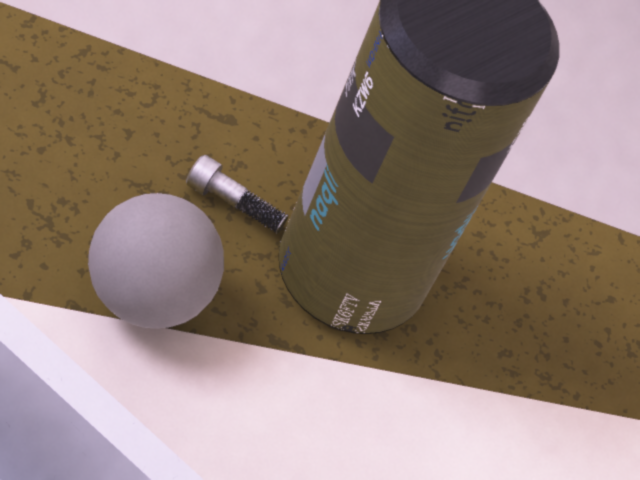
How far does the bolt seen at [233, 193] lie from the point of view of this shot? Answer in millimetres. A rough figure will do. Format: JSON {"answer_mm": 547}
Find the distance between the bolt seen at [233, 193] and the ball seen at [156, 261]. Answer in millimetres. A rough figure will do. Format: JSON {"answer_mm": 68}
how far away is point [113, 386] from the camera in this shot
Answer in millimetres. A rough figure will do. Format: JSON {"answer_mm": 504}
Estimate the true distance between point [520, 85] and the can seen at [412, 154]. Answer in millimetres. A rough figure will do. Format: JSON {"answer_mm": 38}
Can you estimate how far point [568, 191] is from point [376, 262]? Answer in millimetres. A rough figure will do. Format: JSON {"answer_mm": 999}
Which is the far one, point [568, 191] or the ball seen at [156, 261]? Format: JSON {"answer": "point [568, 191]"}
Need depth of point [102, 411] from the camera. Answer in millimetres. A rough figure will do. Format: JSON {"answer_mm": 414}
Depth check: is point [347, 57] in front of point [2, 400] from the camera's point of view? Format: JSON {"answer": false}
